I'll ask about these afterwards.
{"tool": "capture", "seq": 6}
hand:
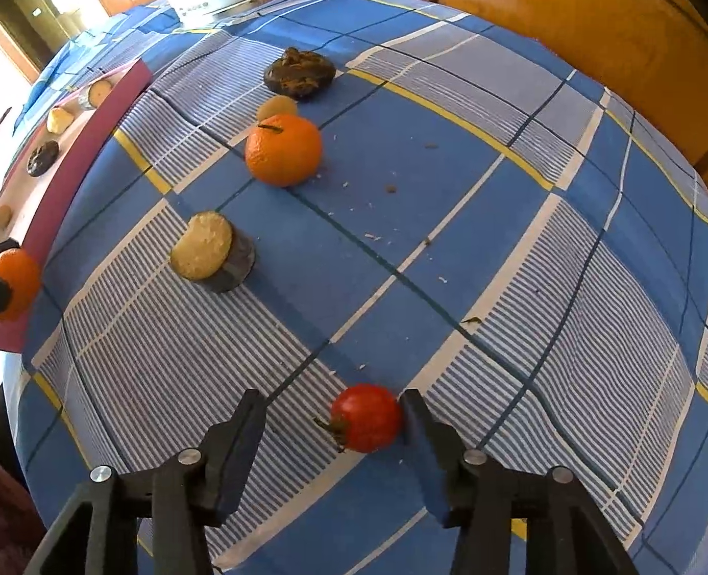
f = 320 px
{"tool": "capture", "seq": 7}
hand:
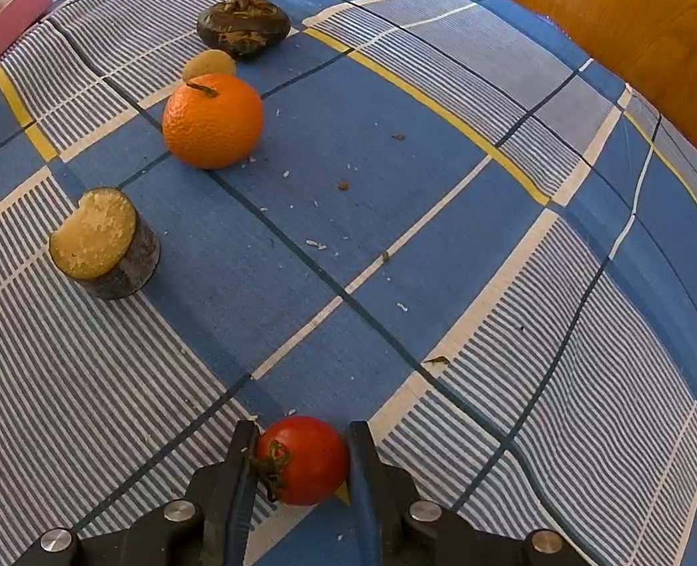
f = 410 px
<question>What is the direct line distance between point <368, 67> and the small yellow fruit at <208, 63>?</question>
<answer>8.6cm</answer>
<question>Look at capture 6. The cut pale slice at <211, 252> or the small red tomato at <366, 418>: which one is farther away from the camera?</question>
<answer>the cut pale slice</answer>
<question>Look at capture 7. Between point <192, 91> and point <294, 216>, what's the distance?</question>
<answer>6.2cm</answer>
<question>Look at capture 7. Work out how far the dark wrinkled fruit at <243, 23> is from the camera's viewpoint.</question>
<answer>17.3cm</answer>
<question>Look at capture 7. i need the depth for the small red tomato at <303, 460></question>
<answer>10.2cm</answer>
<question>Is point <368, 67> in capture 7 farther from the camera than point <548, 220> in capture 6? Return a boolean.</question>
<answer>true</answer>
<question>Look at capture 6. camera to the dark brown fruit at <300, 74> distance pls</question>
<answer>17.0cm</answer>
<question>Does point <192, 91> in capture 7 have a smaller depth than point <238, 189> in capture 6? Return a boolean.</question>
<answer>true</answer>
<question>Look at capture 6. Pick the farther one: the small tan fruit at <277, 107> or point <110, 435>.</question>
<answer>the small tan fruit at <277, 107></answer>
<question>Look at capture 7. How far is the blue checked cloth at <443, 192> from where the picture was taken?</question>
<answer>17.3cm</answer>
